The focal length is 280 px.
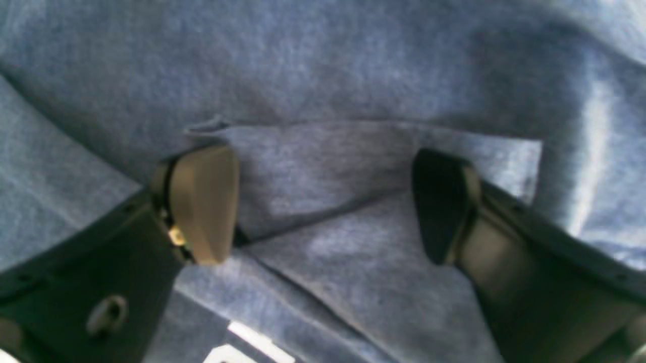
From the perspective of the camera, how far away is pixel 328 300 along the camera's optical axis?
0.347 feet

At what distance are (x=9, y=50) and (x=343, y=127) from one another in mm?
164

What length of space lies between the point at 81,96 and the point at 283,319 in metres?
0.139

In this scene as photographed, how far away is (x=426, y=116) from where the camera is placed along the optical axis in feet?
0.361

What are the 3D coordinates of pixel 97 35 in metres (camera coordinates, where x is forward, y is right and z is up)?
(0.123, -0.102, 0.066)

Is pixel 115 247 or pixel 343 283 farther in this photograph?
pixel 343 283

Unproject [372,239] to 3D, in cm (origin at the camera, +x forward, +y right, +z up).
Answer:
(10.2, 1.8, -2.1)

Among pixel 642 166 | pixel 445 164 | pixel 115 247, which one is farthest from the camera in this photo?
pixel 642 166

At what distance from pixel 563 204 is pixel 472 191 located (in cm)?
5.7

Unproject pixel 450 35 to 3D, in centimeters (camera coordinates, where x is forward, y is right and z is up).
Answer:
(11.5, 5.3, 6.1)

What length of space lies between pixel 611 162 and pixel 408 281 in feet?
0.337

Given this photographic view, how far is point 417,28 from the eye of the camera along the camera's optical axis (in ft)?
0.377

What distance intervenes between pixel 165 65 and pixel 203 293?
10.0cm

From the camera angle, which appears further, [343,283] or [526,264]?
[343,283]

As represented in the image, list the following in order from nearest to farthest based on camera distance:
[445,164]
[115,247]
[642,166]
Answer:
[115,247]
[445,164]
[642,166]

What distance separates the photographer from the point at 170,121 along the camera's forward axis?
0.129m

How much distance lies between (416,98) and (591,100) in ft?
0.225

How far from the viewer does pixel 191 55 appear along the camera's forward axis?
12.2 cm

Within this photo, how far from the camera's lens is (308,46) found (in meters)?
0.118

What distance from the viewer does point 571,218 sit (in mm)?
104

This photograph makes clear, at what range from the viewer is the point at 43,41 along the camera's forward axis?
0.411ft

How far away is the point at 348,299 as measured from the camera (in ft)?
0.340

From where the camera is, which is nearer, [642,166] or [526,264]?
[526,264]
